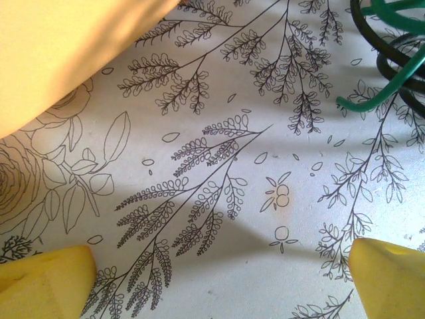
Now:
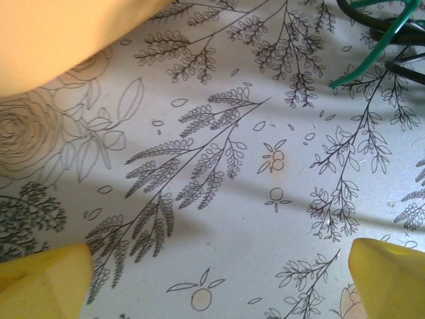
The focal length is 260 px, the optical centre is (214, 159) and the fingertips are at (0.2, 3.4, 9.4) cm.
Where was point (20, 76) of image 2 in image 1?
out of view
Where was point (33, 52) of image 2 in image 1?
out of view
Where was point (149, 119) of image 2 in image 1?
[139, 159]
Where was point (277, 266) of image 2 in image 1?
[284, 311]
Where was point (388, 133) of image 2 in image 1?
[404, 157]
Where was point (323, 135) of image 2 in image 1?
[331, 163]
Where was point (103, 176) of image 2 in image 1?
[92, 225]
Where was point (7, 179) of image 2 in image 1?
out of view
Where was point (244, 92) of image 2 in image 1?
[242, 120]
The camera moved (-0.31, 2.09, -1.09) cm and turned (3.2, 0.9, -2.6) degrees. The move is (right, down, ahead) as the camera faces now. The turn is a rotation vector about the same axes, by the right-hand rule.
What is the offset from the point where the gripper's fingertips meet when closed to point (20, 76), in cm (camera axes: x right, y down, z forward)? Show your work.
In image 1: out of view, so can't triangulate
Depth ≈ 9.0 cm
Right of the camera ≈ -6.9 cm
Down from the camera ≈ -2.9 cm
Offset = (right, down, depth) - fingertips = (-6.9, -2.9, 9.0) - (0.2, 3.4, 9.4) = (-7.1, -6.3, -0.4) cm
Between the fingers? no
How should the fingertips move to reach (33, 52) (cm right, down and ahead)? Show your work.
In image 1: out of view, so can't triangulate
Depth ≈ 8.3 cm
Right of the camera = (x - centre x) × depth / focal length = (33 - 214) × 8.3 / 260 = -5.8 cm
Down from the camera = (y - centre y) × depth / focal length = (52 - 159) × 8.3 / 260 = -3.4 cm
Offset = (right, down, depth) - fingertips = (-5.8, -3.4, 8.3) - (0.2, 3.4, 9.4) = (-6.0, -6.8, -1.1) cm
Between the fingers? no
